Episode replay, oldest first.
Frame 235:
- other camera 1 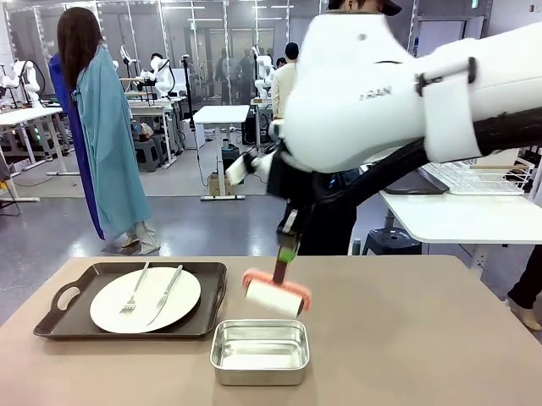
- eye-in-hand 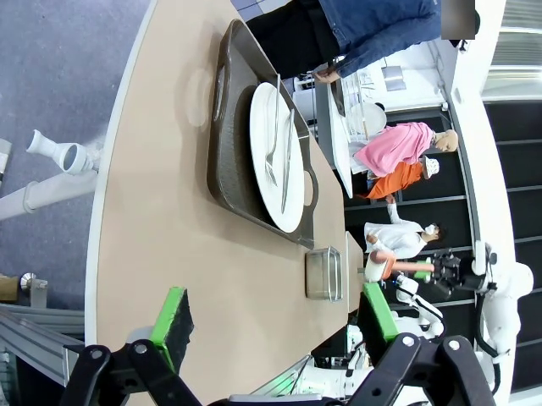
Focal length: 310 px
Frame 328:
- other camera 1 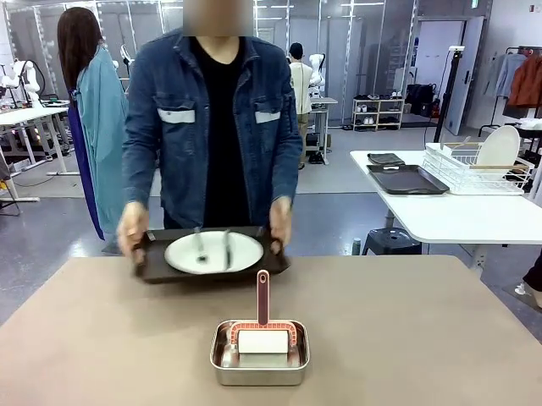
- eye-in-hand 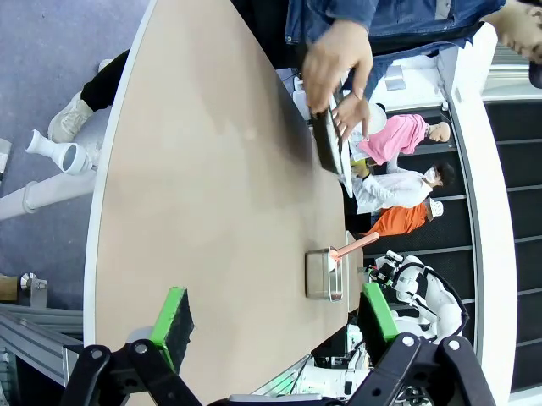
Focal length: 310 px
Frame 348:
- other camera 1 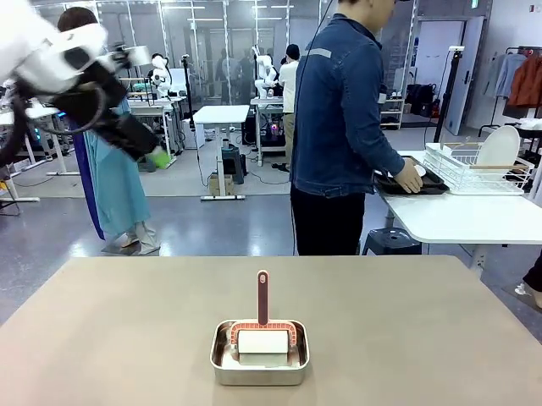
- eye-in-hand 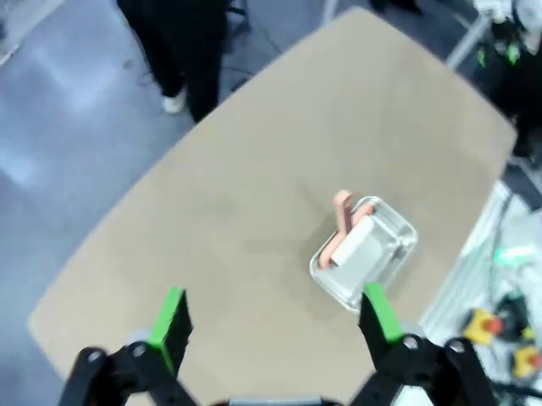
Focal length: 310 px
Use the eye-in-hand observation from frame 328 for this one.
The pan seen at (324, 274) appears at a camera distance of 63.3 centimetres.
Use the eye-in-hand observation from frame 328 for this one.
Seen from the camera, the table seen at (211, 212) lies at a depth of 33.9 centimetres.
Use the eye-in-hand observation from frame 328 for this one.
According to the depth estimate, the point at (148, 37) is 25.1 centimetres from the camera.
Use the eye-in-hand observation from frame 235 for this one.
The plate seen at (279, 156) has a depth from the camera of 51.8 centimetres.
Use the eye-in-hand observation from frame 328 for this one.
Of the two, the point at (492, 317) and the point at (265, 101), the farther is the point at (492, 317).
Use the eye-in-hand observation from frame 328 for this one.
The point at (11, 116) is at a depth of 75.6 centimetres.
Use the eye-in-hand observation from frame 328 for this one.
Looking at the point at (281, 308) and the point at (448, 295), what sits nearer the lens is the point at (281, 308).
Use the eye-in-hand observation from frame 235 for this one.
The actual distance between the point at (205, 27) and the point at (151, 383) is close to 40.1 centimetres.
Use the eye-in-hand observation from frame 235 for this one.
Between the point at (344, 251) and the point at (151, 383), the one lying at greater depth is the point at (344, 251).
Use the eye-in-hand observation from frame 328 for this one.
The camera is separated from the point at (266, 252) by 47.0 centimetres.
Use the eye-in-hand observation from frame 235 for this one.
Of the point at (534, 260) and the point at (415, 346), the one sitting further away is the point at (534, 260).
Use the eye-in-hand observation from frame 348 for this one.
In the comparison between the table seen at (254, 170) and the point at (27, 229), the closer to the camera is the table seen at (254, 170).
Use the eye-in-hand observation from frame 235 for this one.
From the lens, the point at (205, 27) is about 35.0 centimetres away.
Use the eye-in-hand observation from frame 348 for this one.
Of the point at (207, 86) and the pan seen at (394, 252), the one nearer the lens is the pan seen at (394, 252).
